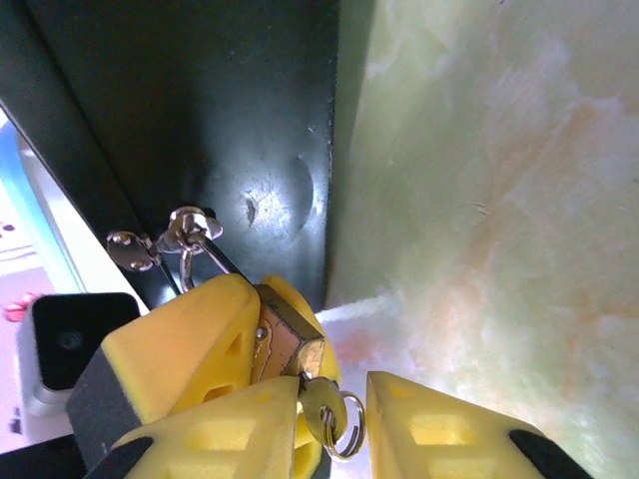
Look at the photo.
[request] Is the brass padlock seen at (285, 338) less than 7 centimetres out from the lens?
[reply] No.
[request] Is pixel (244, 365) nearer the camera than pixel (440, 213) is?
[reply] Yes.
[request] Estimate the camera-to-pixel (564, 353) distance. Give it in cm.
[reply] 8.6 centimetres.
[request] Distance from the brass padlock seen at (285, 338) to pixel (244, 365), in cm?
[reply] 1.3 centimetres.
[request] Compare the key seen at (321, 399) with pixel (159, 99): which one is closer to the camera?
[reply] The key seen at (321, 399).
